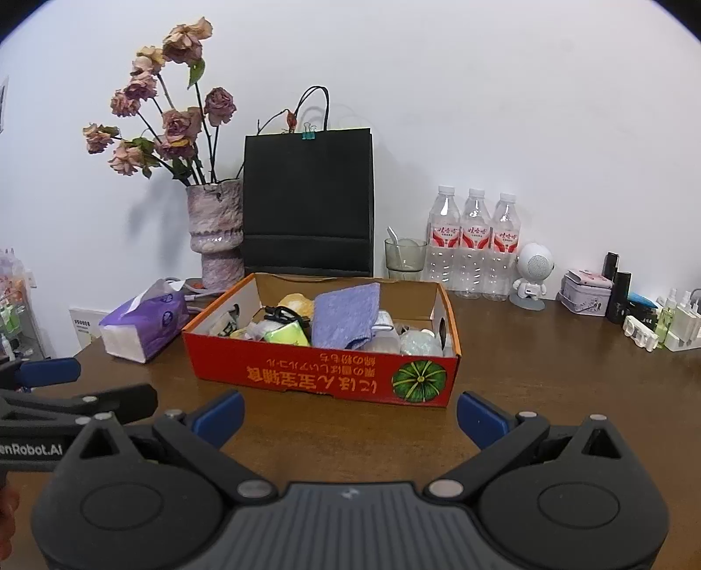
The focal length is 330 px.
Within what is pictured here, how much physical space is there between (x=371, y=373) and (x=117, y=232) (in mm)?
935

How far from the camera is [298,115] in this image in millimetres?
598

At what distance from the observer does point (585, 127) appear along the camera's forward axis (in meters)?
0.484

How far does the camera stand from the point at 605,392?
351mm

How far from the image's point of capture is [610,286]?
55.1 cm

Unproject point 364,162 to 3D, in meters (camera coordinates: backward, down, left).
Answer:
(-0.516, -0.264, -0.022)

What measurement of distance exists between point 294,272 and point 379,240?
199 millimetres

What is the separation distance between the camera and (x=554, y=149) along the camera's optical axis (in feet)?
1.731

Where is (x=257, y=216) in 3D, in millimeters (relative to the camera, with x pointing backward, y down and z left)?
(-593, -193, 182)

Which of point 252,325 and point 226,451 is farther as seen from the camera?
point 252,325

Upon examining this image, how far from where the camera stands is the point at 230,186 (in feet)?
1.962

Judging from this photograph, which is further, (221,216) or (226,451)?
(221,216)

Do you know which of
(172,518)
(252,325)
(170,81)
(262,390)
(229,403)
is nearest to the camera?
(172,518)

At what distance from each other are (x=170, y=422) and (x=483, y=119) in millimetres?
705

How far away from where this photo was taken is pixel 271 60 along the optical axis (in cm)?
54.6

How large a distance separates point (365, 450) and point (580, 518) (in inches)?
10.97

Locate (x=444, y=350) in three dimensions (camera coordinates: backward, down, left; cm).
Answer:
(-39.3, 4.2, -11.6)

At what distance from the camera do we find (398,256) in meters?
0.621

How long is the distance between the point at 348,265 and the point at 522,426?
540 millimetres

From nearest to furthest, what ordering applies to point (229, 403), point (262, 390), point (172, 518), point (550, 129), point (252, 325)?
point (172, 518), point (229, 403), point (262, 390), point (252, 325), point (550, 129)

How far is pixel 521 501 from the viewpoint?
0.154ft

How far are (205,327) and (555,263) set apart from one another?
71.2 cm

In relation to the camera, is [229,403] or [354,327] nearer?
[229,403]
